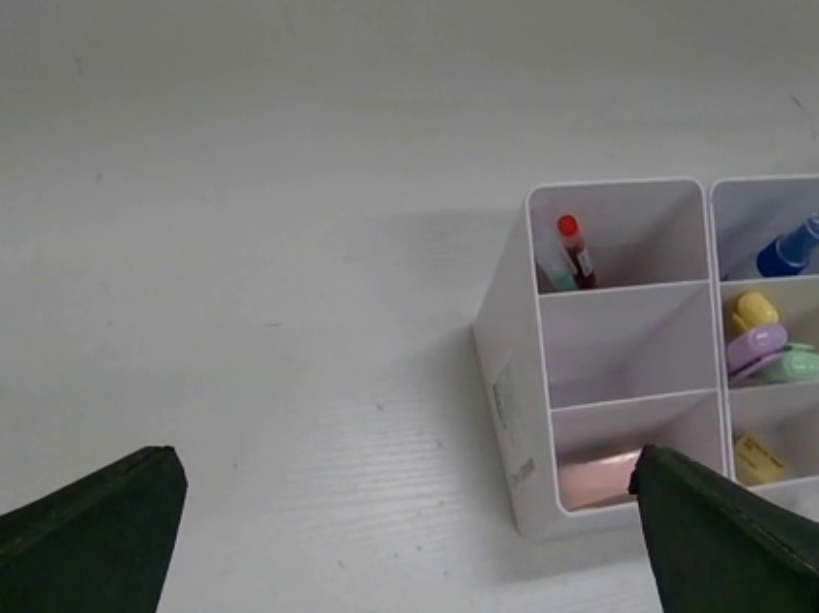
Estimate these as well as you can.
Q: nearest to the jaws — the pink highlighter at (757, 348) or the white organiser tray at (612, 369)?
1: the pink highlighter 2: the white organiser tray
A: 1
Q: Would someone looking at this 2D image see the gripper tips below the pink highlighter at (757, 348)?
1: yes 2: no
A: 1
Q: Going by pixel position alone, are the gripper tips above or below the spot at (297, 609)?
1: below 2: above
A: 2
